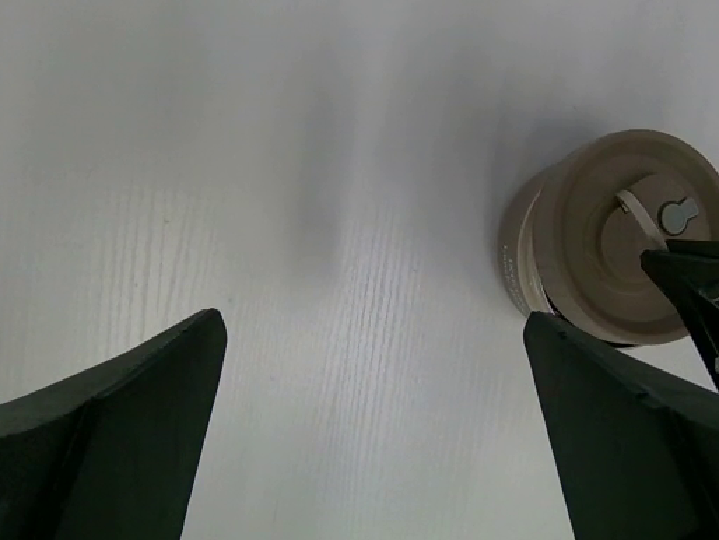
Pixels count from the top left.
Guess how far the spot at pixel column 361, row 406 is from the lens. 342 mm from the camera.
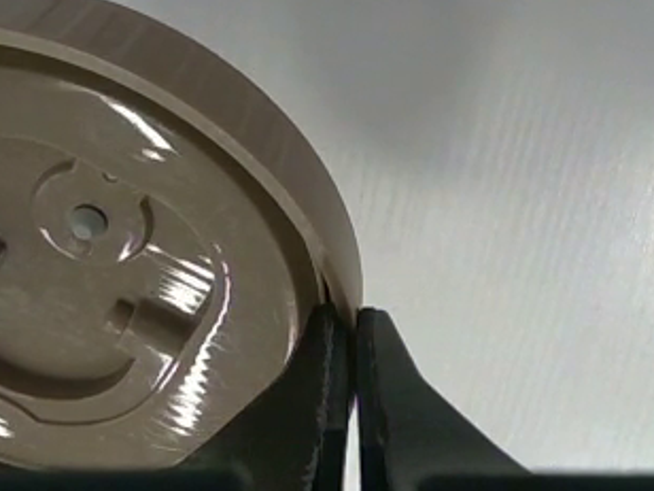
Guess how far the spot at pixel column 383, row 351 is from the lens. 118 mm from the camera.
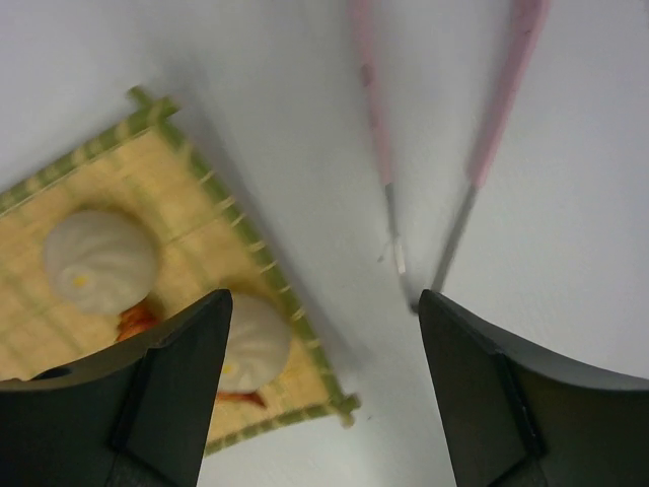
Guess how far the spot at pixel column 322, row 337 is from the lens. 258 mm from the camera.
